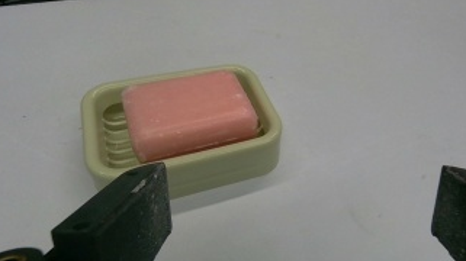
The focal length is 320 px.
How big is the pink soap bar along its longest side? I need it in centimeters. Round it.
7
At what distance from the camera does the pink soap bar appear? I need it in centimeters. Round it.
19
